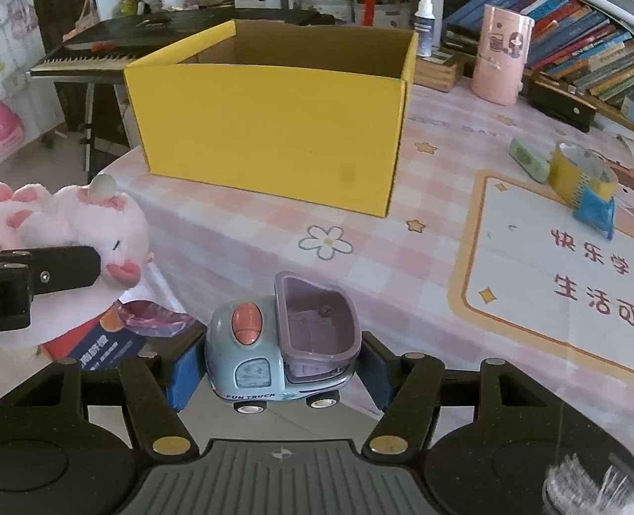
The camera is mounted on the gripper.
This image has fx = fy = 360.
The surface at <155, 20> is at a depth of 78.5 centimetres.
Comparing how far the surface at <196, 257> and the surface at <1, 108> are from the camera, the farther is the surface at <1, 108>.
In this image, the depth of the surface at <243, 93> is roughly 25.1 centimetres.
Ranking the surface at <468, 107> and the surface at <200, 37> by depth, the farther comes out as the surface at <468, 107>.
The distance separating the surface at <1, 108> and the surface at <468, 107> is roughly 245.6 centimetres.
